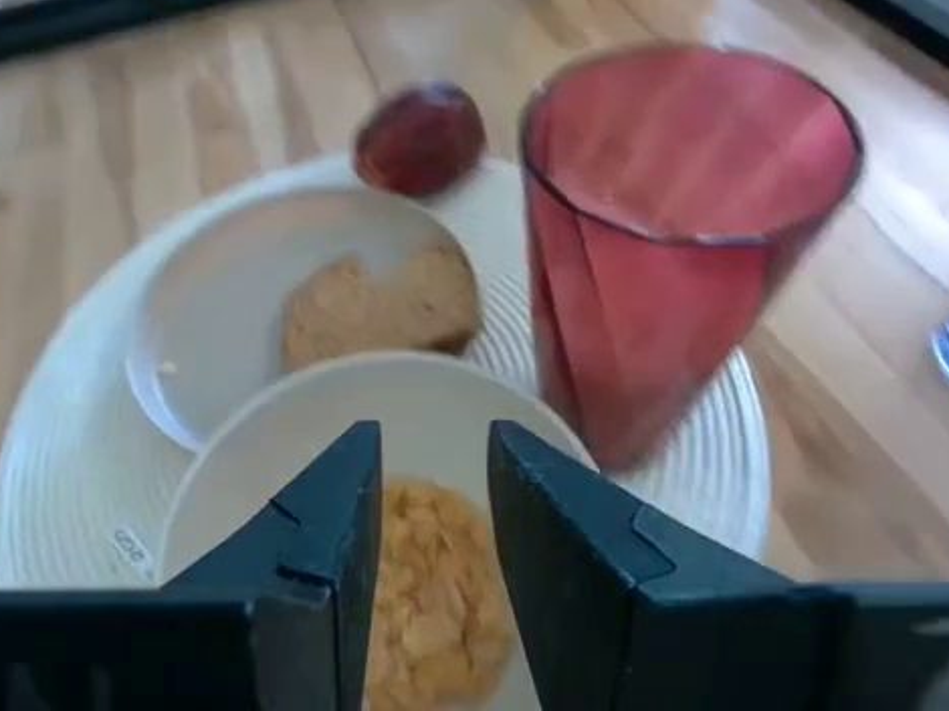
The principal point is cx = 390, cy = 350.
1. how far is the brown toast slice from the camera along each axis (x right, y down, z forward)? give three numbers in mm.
(-16, -17, 342)
